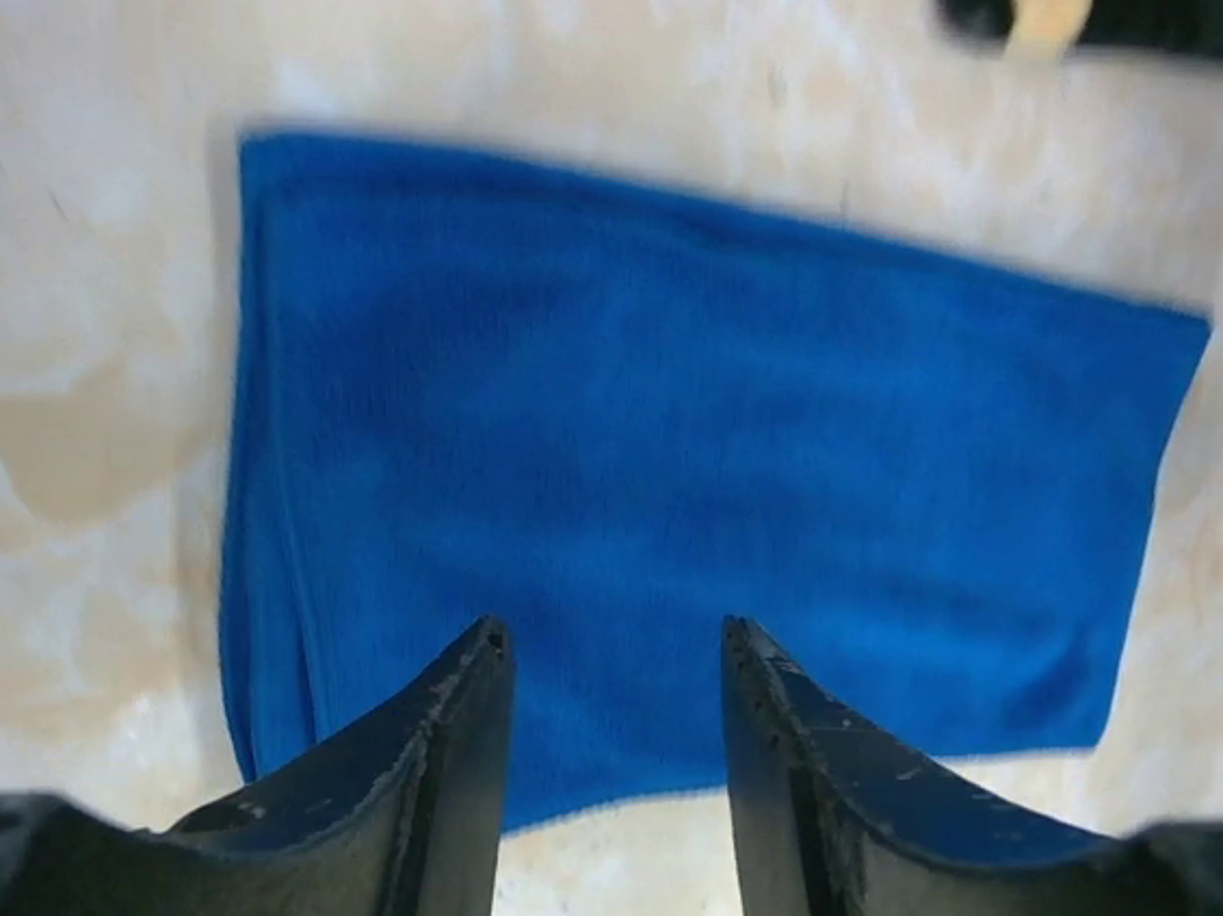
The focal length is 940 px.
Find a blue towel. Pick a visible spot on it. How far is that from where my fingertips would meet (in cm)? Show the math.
Where the fingertips would meet: at (615, 641), depth ≈ 14.9 cm
Blue towel: at (635, 412), depth ≈ 22.5 cm
Forward = object depth − fingertip depth = 22.5 − 14.9 = 7.6 cm
Right of the fingertips ≈ 0.5 cm
Down from the fingertips ≈ -4.5 cm
Distance = √(forward² + right² + down²) = √(7.6² + 0.5² + (-4.5)²) = 8.8 cm
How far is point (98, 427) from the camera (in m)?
0.177
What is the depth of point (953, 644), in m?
0.288
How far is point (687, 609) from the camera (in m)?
0.243
